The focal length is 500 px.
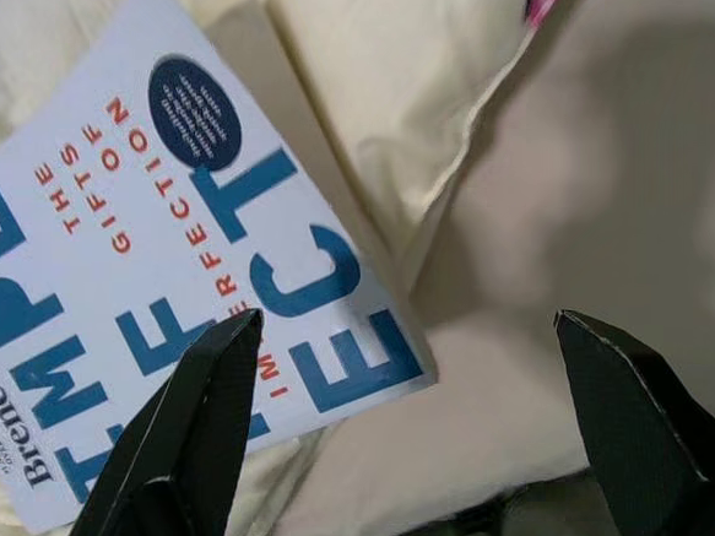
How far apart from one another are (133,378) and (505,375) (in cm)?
15.7

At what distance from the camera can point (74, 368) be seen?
209 millimetres

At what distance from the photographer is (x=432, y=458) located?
25.4 centimetres

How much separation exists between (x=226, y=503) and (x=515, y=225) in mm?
167

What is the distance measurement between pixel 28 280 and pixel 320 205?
0.435 feet

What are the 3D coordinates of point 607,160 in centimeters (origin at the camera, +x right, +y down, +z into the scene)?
(9.8, -4.2, 19.4)

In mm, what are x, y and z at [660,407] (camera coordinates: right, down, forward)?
(46, 21, 75)

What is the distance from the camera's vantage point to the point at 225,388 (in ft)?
0.288

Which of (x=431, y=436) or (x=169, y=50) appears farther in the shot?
(x=431, y=436)

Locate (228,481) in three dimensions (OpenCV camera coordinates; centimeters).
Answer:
(-2.2, 3.6, 8.5)

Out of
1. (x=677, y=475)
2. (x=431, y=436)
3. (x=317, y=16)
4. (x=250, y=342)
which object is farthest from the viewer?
(x=431, y=436)

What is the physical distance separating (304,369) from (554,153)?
129mm

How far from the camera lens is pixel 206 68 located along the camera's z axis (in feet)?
0.552

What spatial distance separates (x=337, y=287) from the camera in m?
0.169

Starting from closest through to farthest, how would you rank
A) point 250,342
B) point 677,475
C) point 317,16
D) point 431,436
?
point 677,475 < point 250,342 < point 317,16 < point 431,436

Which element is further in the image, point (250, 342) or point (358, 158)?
point (358, 158)

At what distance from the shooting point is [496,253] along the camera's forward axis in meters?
0.217

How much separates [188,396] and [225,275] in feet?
0.349

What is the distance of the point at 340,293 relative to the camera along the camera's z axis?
16.9 centimetres

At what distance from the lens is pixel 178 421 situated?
7.5cm

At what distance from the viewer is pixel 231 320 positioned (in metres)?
0.107

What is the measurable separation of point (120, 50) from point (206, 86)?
0.038 metres
